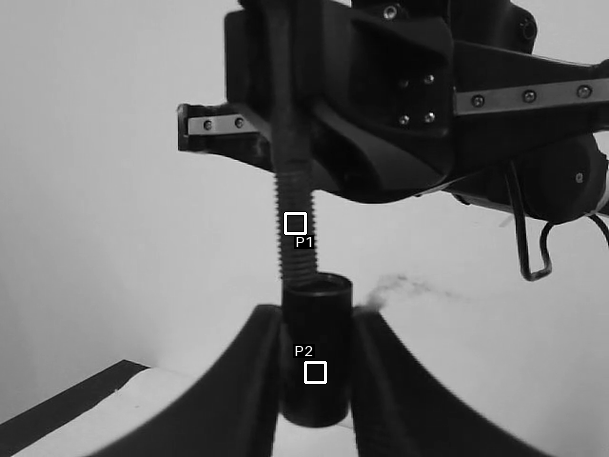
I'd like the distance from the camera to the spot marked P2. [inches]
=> 4.3
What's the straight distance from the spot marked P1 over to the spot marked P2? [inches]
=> 1.4
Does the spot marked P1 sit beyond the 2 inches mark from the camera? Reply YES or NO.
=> YES
